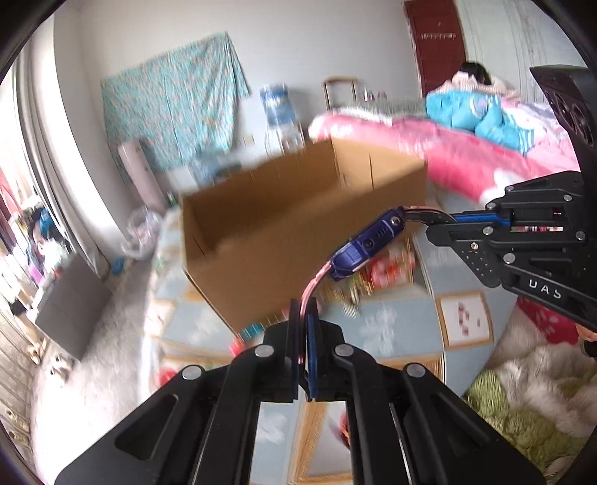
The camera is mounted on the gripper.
Give me the range from the camera to the cardboard box located at column 299, row 224. Use a full sentence.
Answer: Seen from the camera, the cardboard box located at column 299, row 224 lies at a depth of 20.8 cm.
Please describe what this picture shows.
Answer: The picture shows a black gripper holding a dark blue item with a pink strip in front of an open cardboard box on a patterned table, with a bed, a water dispenser and a hanging patterned cloth in the room behind.
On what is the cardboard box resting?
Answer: The cardboard box is resting on a table with a patterned covering.
Distance of pixel column 111, row 231 from the lens? Use a full sentence.
Answer: Pixel column 111, row 231 lies at roughly 132.7 cm from the camera.
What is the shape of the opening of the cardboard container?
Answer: Rectangular.
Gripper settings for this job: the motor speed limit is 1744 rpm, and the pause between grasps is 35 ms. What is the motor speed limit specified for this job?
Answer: 1744 rpm.
